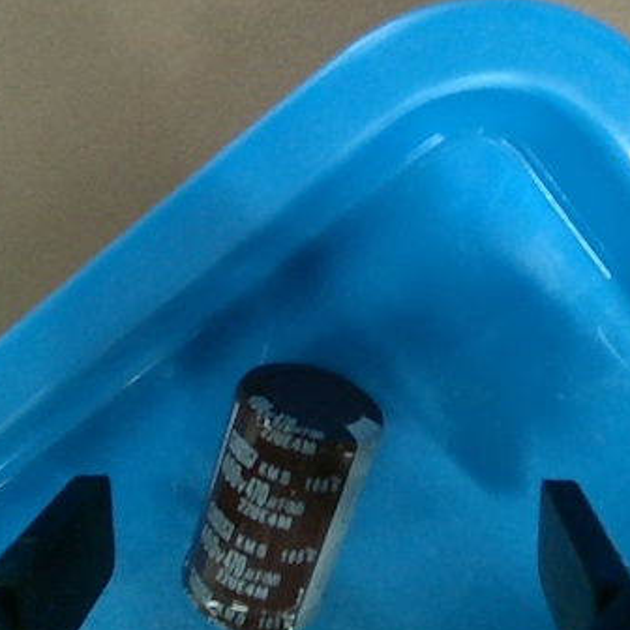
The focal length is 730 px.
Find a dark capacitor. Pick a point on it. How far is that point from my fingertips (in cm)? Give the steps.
Where the fingertips would meet: pixel (326, 519), depth ≈ 16.4 cm
Dark capacitor: pixel (278, 501), depth ≈ 13.1 cm
Forward = object depth - fingertip depth = 13.1 - 16.4 = -3.3 cm
Right of the fingertips ≈ -0.7 cm
Down from the fingertips ≈ -1.6 cm
Distance = sqrt(forward^2 + right^2 + down^2) = sqrt((-3.3)^2 + (-0.7)^2 + (-1.6)^2) = 3.7 cm
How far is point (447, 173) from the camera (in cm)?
14.4
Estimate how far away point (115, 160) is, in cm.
14.8
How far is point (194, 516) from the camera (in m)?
0.165
